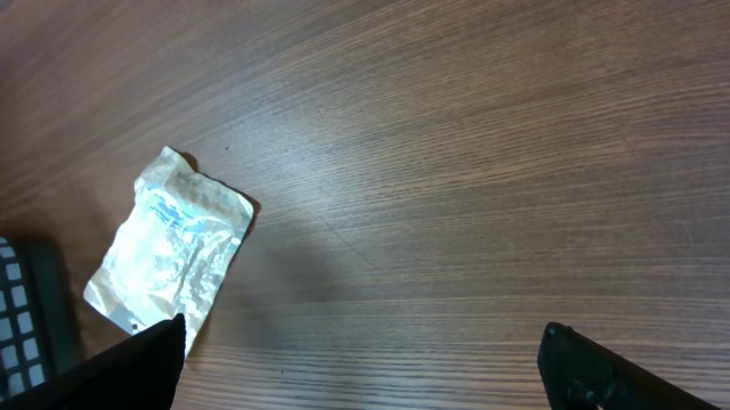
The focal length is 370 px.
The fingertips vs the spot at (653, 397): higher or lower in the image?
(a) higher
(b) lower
a
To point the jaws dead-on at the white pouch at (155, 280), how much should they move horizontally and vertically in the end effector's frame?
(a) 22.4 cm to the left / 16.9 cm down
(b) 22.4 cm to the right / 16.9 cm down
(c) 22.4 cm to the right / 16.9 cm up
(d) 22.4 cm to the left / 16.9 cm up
a
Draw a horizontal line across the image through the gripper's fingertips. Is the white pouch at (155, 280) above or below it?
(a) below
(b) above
b
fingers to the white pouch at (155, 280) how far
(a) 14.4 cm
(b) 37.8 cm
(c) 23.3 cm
b
